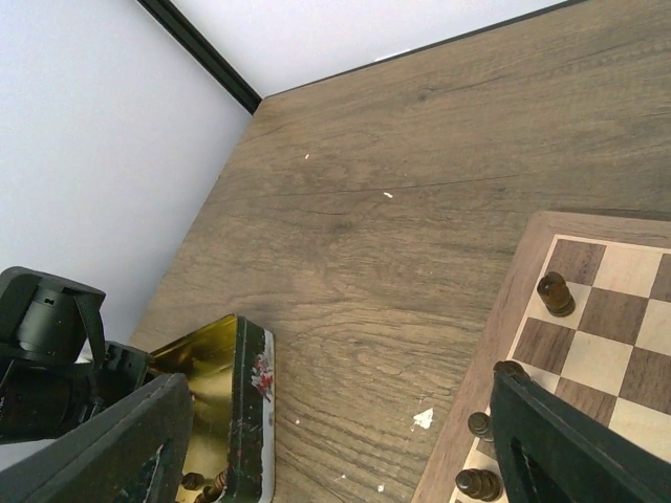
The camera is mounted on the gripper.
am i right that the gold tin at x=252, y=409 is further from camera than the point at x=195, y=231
No.
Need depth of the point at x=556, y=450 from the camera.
~6.8 cm.
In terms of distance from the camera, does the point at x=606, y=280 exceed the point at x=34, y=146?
No.
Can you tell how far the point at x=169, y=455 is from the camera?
~8.4 cm.
